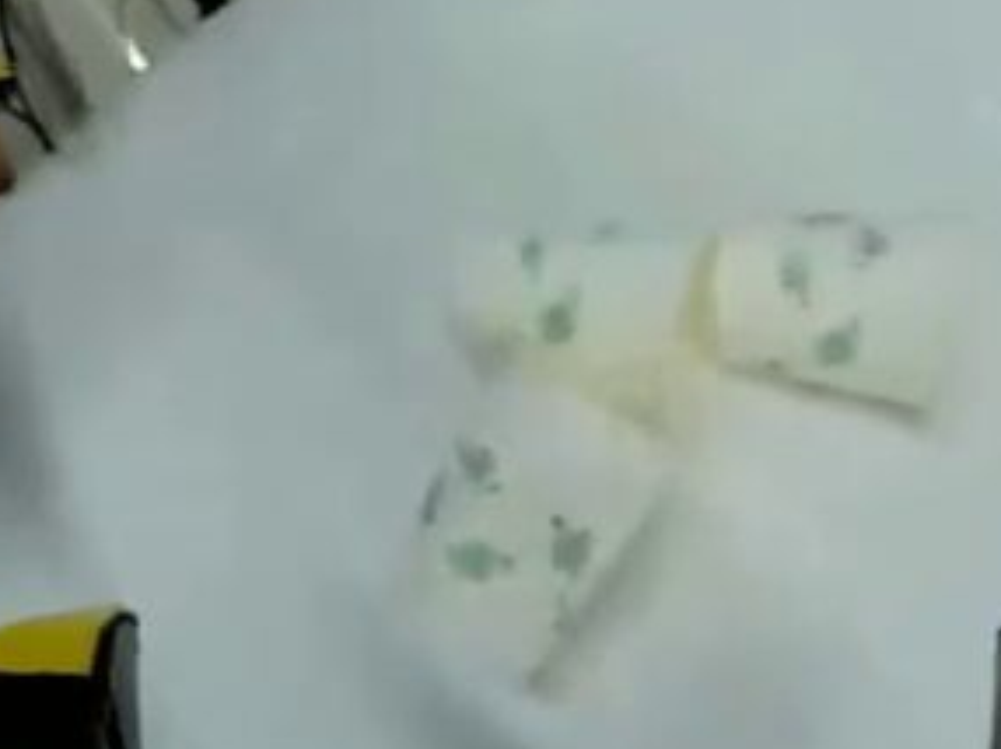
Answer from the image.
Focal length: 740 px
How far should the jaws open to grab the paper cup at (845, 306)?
Probably around 6 cm.
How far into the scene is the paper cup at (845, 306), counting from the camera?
The depth is 22 cm.
